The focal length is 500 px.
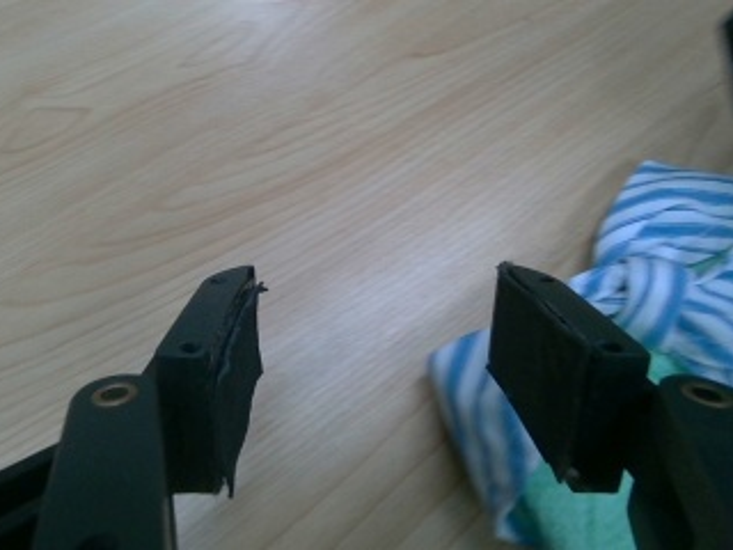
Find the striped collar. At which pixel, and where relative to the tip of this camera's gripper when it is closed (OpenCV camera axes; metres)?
(686, 264), offset (0.097, -0.010, 0.047)

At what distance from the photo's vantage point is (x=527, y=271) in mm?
97

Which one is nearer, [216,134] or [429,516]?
[429,516]

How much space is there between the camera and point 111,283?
5.66 inches

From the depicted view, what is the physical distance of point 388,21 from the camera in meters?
0.20

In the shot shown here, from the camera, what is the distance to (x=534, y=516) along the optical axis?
129mm

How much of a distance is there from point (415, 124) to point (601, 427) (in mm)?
136

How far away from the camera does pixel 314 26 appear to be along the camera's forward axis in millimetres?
198

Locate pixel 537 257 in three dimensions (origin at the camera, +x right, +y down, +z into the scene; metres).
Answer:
(0.056, -0.006, 0.171)

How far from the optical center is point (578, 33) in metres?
0.22

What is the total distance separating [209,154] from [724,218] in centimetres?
16.8

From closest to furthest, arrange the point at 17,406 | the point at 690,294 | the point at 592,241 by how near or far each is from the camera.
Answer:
the point at 17,406 < the point at 690,294 < the point at 592,241

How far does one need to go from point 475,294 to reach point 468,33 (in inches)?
4.60

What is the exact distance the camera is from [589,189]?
0.609ft

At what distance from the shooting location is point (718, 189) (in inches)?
6.63

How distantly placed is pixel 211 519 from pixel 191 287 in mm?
65

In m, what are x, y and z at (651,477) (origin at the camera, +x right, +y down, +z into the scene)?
(0.037, 0.027, 0.069)

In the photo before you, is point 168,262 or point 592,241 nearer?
point 168,262
